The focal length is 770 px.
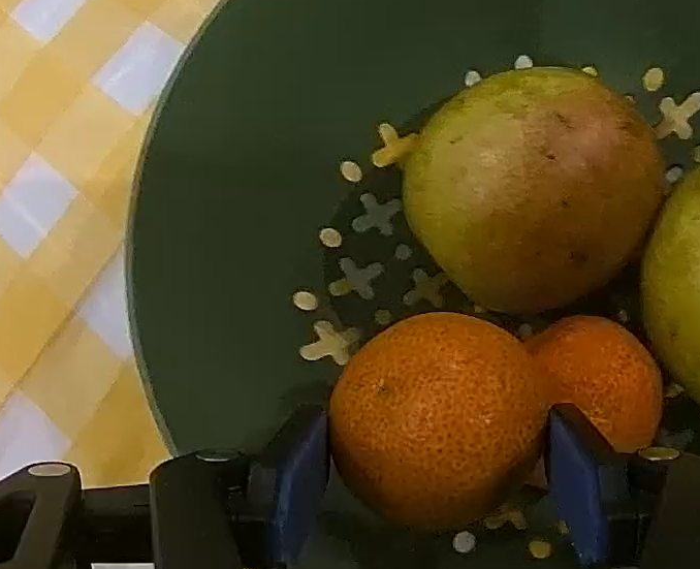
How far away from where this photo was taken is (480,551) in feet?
0.62

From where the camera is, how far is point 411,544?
0.578ft

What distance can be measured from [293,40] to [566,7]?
85mm

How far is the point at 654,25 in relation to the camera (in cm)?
20.8

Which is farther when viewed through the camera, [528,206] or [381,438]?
[528,206]

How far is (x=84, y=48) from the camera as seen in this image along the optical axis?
0.882 ft

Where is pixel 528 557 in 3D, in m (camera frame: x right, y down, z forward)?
(0.046, 0.073, 0.191)

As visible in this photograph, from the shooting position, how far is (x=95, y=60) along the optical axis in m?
0.27

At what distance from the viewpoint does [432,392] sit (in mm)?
149

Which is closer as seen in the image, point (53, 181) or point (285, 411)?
point (285, 411)

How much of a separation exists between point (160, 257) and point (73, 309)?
9.7cm

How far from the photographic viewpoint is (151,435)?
22.7 cm

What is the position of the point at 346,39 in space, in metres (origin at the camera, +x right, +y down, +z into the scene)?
(-0.002, -0.064, 0.195)

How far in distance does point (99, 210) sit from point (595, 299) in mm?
161

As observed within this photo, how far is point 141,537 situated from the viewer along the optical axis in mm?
104

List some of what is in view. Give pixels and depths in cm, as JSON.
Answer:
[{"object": "loose orange", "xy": [598, 378], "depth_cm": 17.1}, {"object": "reddish-green fruit", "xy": [531, 187], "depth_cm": 17.2}]

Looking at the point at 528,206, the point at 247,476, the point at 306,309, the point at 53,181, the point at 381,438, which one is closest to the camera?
the point at 247,476
